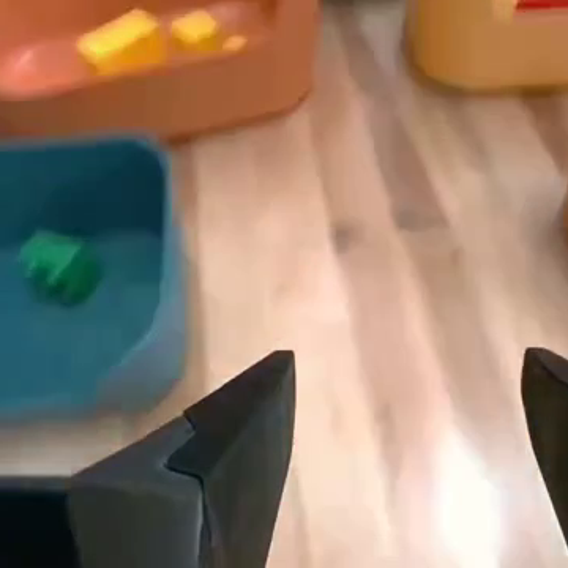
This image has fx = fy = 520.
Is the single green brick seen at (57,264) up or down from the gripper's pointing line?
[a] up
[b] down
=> b
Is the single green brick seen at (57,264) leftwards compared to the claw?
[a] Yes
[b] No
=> a
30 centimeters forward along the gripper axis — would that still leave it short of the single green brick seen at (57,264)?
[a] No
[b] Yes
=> a
